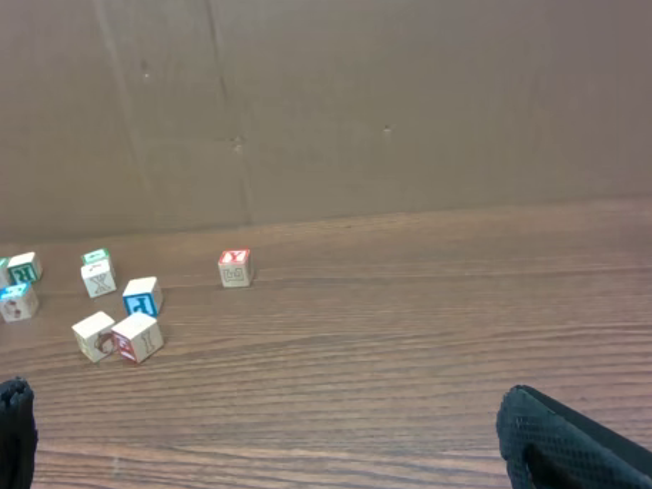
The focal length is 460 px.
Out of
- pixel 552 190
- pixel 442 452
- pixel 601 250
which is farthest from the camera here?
pixel 552 190

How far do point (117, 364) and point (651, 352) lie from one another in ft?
1.405

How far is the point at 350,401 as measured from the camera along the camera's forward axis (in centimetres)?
34.4

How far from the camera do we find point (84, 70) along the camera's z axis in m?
0.573

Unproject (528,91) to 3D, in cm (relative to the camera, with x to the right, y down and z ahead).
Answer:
(23.2, -17.6, 55.4)

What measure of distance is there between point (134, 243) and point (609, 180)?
0.625m

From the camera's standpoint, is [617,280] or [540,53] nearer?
[617,280]

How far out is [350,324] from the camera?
16.80 inches

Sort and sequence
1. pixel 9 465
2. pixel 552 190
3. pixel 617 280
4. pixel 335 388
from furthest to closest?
pixel 552 190 → pixel 617 280 → pixel 335 388 → pixel 9 465

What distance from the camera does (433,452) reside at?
0.986ft

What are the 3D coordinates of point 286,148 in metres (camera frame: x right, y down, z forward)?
(-0.053, -0.125, 0.602)

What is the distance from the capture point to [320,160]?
0.606m

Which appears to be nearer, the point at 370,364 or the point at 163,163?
the point at 370,364

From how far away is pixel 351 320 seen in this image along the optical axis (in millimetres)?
431

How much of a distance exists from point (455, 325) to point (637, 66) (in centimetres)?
37.2

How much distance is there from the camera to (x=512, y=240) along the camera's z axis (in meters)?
0.532

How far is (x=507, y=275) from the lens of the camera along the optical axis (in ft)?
1.549

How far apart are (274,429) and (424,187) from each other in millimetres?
390

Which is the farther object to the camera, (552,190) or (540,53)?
(552,190)

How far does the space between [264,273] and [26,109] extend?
0.424 m

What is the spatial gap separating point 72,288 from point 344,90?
413 millimetres

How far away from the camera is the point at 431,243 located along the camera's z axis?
54.9 centimetres

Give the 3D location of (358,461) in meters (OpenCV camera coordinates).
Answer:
(0.020, 0.138, 0.299)
